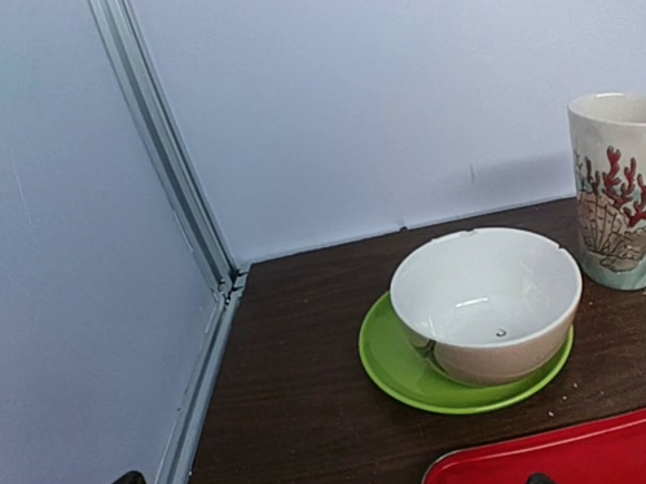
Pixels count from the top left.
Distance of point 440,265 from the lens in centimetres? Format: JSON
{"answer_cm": 29.4}
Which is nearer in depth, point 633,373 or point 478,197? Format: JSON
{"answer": "point 633,373"}
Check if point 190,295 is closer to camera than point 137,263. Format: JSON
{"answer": false}
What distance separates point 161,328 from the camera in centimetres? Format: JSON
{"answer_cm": 38.7}
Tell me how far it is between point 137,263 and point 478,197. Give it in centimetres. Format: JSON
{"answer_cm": 37.1}
